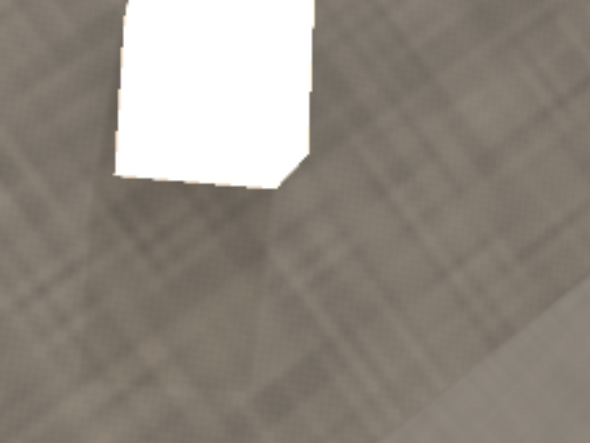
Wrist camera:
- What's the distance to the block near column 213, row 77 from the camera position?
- approx. 246 mm
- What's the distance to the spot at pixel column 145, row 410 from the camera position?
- approx. 267 mm
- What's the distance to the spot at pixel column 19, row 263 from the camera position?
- approx. 267 mm
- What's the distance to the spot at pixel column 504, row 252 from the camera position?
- approx. 290 mm
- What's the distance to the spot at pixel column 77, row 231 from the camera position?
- approx. 270 mm
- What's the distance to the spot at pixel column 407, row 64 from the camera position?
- approx. 293 mm
